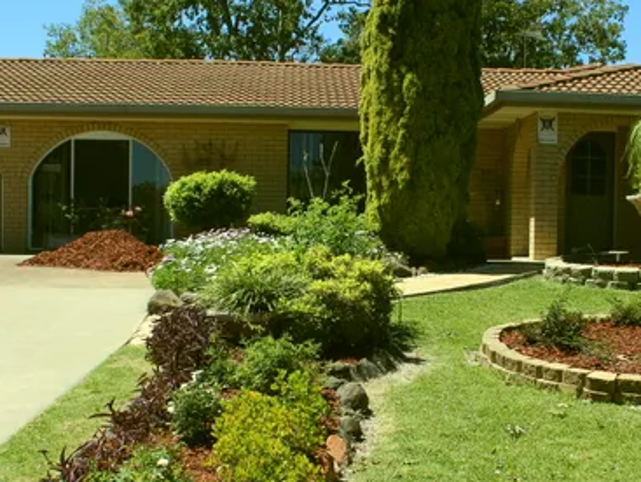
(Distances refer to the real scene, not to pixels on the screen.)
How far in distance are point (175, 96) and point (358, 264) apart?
44.6 feet

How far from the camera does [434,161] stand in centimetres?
1740

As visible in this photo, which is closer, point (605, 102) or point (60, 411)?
point (60, 411)

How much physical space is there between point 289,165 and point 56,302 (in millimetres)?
10366

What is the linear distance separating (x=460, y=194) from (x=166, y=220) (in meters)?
8.17

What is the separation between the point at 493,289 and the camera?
1537cm

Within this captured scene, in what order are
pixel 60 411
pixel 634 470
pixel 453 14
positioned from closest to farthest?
pixel 634 470 < pixel 60 411 < pixel 453 14

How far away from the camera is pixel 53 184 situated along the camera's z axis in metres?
24.9

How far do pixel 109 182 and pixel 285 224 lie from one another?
10.5 metres

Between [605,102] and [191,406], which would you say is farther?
[605,102]

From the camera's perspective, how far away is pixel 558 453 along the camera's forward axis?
781 centimetres

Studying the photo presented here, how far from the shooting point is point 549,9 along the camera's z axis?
41.9 meters

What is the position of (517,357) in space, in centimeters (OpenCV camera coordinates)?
(164, 96, 1006)

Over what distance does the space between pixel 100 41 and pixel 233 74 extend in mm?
21496

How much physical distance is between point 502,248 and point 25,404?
48.6 ft

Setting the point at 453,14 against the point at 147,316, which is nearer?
the point at 147,316

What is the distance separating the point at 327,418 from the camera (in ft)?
27.1

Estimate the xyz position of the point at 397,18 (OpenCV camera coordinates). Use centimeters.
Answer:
(110, -316, 1769)

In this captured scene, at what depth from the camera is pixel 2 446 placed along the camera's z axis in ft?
26.3

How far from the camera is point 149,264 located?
61.8ft

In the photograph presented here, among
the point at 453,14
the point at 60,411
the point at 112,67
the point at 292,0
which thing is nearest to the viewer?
the point at 60,411

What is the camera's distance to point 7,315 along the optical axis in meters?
13.4

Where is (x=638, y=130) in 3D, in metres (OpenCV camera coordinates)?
(4.27, -1.49, 16.37)
